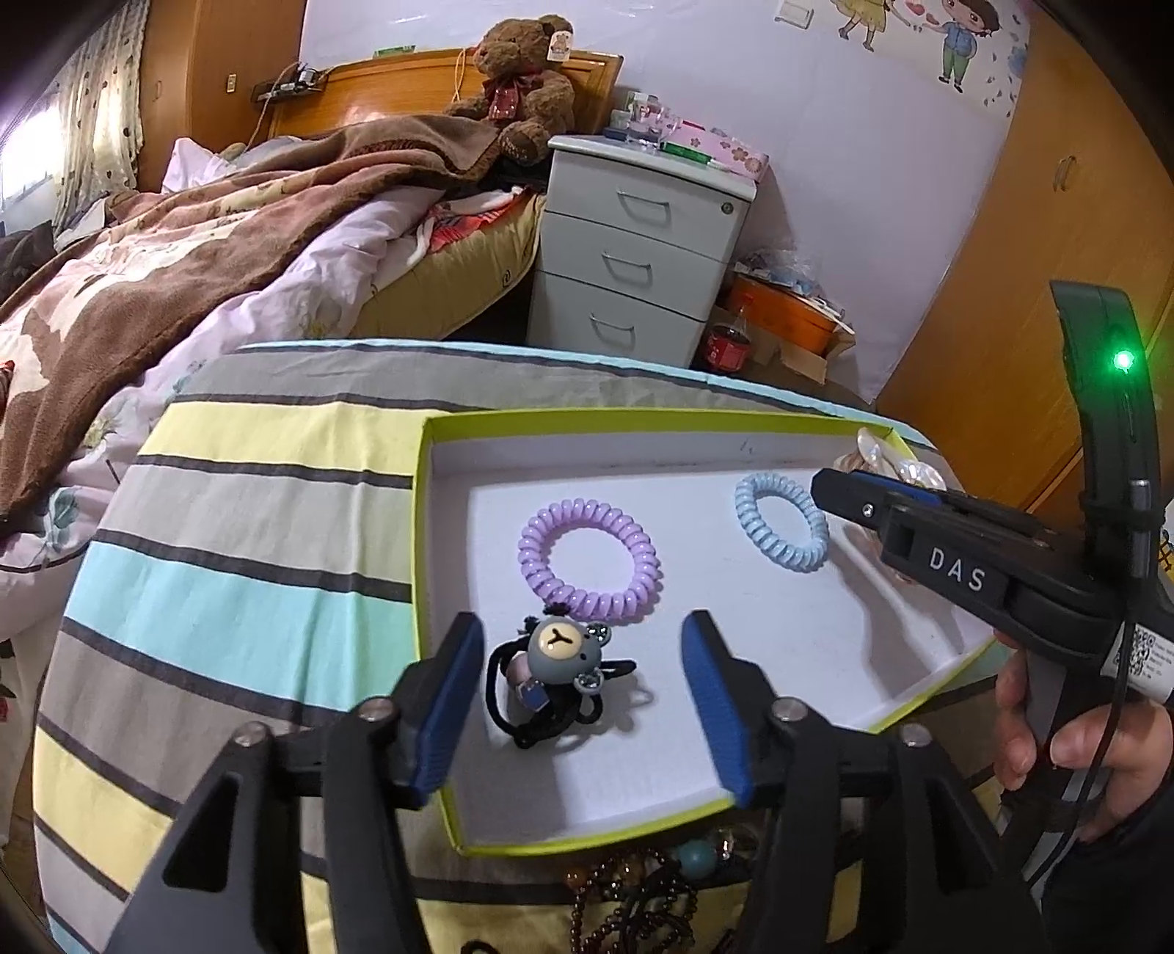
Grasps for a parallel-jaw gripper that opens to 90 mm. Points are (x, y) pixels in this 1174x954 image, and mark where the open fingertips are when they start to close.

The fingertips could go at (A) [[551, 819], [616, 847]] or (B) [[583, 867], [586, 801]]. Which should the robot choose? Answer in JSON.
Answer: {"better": "B", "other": "finger_hits_object"}

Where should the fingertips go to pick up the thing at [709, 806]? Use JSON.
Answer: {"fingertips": [[578, 789], [578, 878]]}

